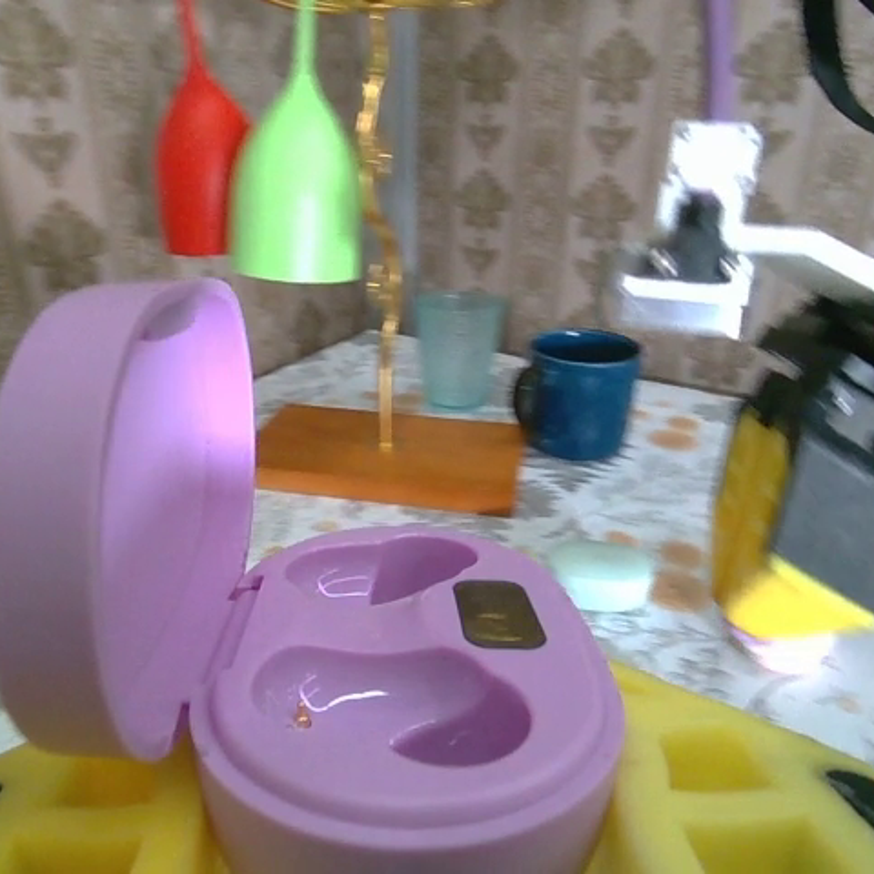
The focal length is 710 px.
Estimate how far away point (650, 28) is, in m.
0.67
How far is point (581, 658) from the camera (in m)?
0.07
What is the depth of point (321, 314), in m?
0.83
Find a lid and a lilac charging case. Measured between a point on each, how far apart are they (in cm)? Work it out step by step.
Lid: at (66, 532), depth ≈ 4.4 cm
Lilac charging case: at (394, 700), depth ≈ 6.7 cm
Difference in the image plane ≈ 2.8 cm
Depth difference = 6.7 - 4.4 = 2.3 cm
Distance = √(difference in the image plane² + depth difference²) = √(2.8² + 2.3²) = 3.6 cm
